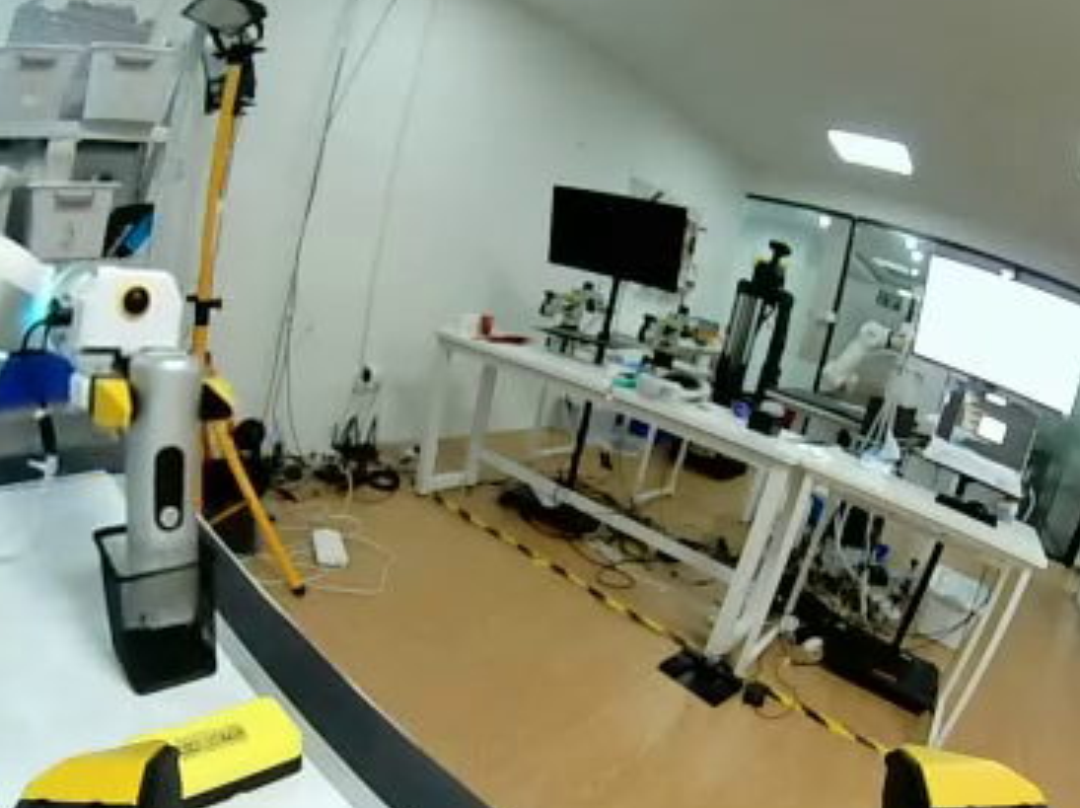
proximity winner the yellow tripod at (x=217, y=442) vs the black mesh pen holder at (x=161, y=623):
the black mesh pen holder
